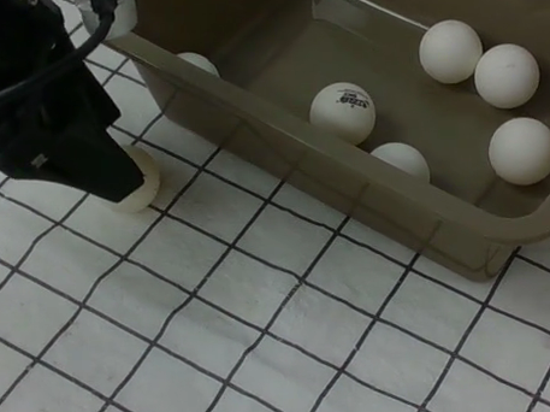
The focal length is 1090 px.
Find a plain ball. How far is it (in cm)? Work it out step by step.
Position in the image: (521, 149)
Edge pixels: (523, 117), (523, 184)
Size in the image = 184 - 117 = 67 px
Actual size ~ 4.0 cm
Depth = focal length * actual size / size in the image = 1090 * 4.0 / 67 = 65.1 cm
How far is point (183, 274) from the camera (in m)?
0.63
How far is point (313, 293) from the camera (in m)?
0.62
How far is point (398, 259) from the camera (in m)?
0.64
